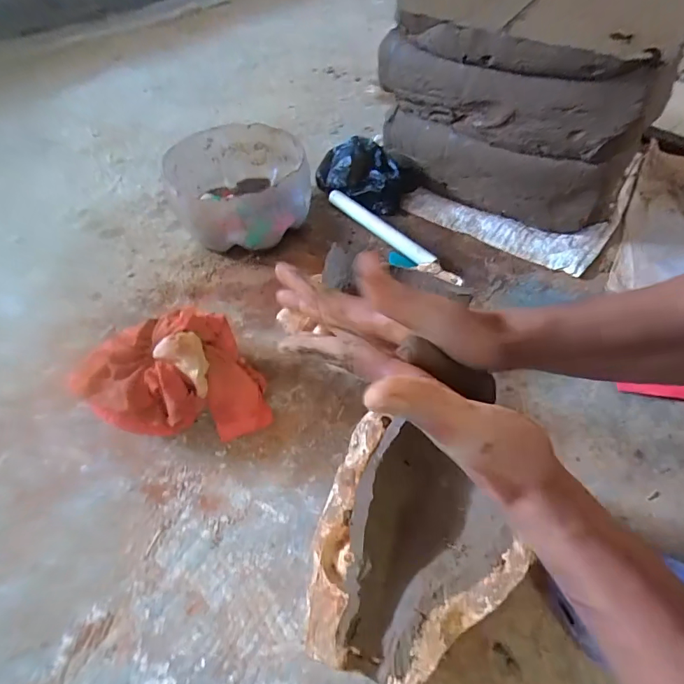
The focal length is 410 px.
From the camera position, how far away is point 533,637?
391mm

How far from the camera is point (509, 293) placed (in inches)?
25.84

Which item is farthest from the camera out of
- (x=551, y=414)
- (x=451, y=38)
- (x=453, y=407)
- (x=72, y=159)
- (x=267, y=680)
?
(x=72, y=159)

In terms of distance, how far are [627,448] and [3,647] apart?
0.699m

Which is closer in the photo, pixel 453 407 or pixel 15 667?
pixel 453 407

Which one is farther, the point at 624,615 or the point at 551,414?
the point at 551,414

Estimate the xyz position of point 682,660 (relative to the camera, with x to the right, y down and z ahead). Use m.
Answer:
(0.150, 0.140, 0.182)

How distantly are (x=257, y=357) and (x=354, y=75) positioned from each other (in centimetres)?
97.1

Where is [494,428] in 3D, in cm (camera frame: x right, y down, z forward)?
(7.1, 4.0, 19.3)

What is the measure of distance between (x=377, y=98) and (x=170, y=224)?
0.648 m

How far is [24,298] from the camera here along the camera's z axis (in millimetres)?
703

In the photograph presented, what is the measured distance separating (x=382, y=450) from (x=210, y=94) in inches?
46.14

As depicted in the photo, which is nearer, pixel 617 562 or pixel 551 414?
pixel 617 562

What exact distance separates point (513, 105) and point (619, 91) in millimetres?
130

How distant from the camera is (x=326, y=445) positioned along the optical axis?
1.682 ft

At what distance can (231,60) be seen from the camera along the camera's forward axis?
1.207 metres

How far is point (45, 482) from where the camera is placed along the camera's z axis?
19.72 inches

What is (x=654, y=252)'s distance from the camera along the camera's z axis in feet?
2.180

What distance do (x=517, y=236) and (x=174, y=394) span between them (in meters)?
0.604

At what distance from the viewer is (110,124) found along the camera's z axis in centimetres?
104.3

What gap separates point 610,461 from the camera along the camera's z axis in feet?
1.608

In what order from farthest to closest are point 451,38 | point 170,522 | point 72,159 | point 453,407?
point 72,159, point 451,38, point 170,522, point 453,407

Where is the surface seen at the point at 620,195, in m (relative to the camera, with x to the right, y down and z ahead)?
(0.520, -0.273, 0.771)
